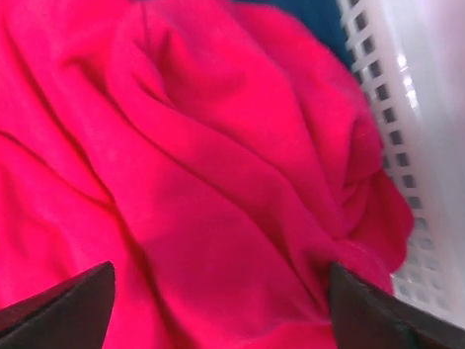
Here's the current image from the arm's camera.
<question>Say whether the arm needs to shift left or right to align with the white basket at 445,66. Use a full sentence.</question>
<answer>Relative to my fingers, the white basket at 445,66 is on my right.</answer>
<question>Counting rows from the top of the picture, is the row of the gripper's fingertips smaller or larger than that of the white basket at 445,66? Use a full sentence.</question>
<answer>The row number is larger for the gripper's fingertips.</answer>
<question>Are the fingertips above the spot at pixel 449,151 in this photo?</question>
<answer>No.</answer>
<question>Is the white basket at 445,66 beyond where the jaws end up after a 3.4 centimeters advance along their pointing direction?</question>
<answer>yes</answer>
